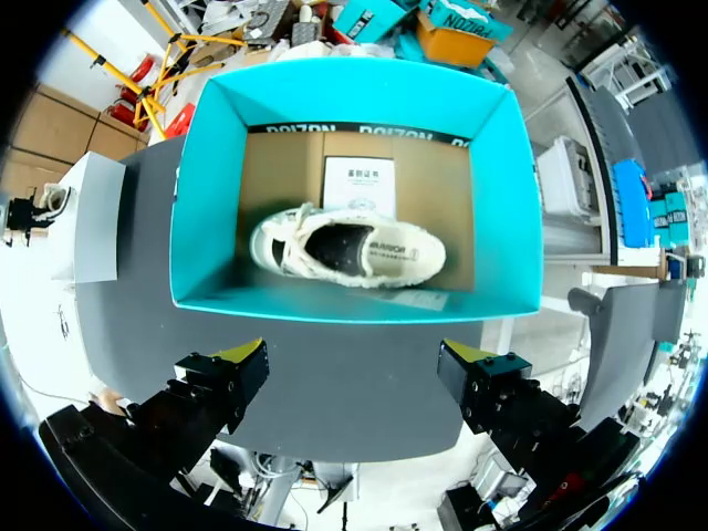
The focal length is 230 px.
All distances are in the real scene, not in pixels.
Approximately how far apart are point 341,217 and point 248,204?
0.18m

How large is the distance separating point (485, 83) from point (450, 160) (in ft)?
0.52

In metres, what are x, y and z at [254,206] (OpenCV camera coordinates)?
(-0.160, -0.091, 0.341)

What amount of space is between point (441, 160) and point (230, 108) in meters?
0.34

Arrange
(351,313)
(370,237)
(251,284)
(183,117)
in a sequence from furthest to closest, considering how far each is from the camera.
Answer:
(183,117) > (251,284) > (370,237) > (351,313)

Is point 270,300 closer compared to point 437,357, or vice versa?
point 270,300

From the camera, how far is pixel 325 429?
13.87 inches

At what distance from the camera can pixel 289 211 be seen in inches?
11.40

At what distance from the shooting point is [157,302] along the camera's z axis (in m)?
0.34

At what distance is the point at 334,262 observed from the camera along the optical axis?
271mm

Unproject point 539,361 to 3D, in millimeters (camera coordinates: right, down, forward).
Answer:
(1171, 625, 1049)

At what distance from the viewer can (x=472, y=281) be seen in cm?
34.3

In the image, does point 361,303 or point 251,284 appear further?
point 251,284

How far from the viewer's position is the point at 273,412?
0.35 m

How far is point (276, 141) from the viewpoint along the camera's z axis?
33.8 centimetres

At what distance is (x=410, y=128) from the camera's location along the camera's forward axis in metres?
0.32

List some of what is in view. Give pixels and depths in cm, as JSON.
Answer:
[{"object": "teal shoebox", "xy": [354, 304], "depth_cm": 23.7}, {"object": "white card", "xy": [360, 183], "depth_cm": 34.6}]

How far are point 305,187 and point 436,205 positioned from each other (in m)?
0.20
